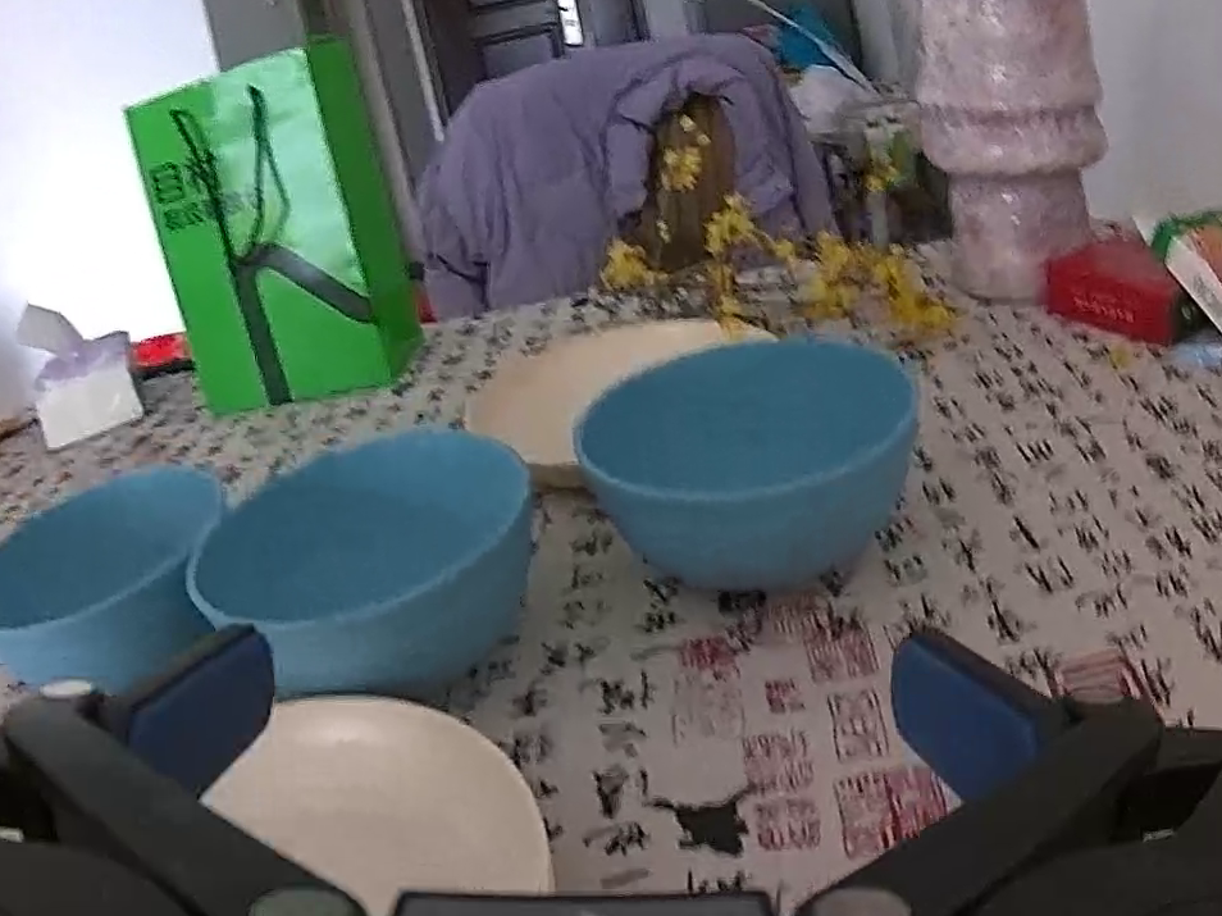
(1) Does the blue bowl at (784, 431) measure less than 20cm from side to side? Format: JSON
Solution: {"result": true}
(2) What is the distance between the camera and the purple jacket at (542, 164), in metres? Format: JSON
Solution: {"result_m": 1.358}
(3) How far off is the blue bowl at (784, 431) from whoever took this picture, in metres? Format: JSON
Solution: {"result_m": 0.470}
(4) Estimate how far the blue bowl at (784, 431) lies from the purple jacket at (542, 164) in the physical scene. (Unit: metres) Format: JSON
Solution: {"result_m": 0.975}
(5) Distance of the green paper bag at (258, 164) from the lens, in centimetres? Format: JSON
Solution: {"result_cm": 70.2}
